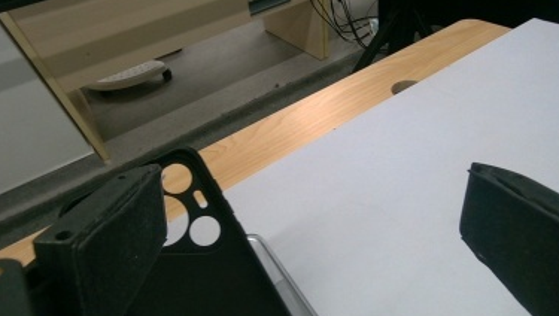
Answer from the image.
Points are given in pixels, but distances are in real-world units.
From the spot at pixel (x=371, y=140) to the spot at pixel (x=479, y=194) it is 27.1 cm.
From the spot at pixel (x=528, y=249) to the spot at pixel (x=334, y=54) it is 180.0 cm.
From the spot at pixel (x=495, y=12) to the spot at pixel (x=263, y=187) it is 125.1 cm.
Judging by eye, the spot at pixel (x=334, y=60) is 171.6 cm from the camera.
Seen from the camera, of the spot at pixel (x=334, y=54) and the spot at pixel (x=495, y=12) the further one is the spot at pixel (x=334, y=54).
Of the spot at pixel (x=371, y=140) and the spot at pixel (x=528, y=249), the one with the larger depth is the spot at pixel (x=371, y=140).
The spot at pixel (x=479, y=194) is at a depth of 8.4 cm.
